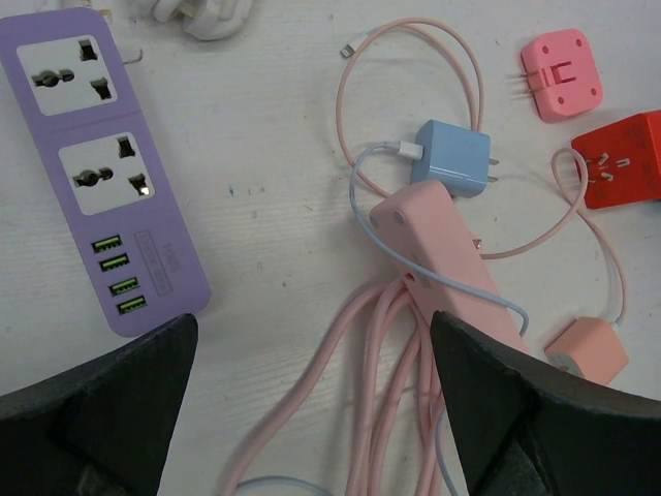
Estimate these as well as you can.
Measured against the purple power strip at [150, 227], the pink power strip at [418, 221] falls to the right in the image.
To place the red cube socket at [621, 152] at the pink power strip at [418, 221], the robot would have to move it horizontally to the left in the image.
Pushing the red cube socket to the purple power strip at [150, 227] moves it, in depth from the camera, closer
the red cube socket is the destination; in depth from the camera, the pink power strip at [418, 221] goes farther
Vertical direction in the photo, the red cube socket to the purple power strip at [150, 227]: down.
